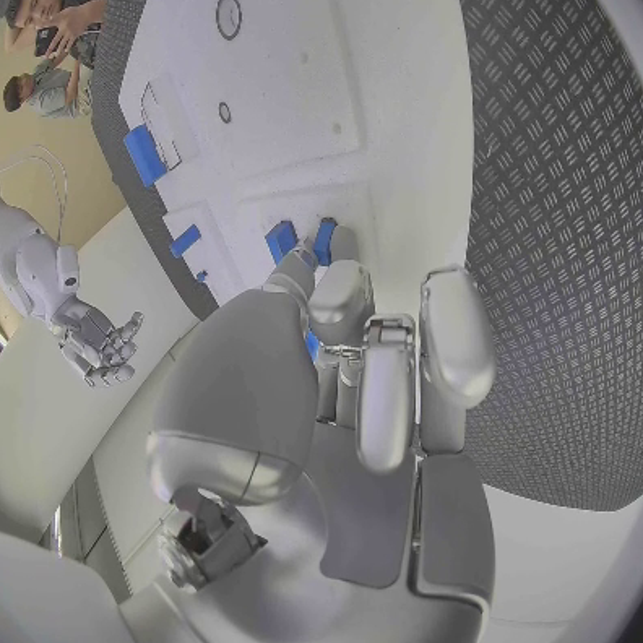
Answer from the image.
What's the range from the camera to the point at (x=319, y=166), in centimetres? 11.1 centimetres
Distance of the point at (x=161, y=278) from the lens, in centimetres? 105.8 centimetres
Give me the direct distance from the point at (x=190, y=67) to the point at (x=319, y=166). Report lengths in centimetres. 12.3 centimetres
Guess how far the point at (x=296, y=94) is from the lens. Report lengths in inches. 3.5 inches
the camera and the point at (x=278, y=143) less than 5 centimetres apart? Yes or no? no
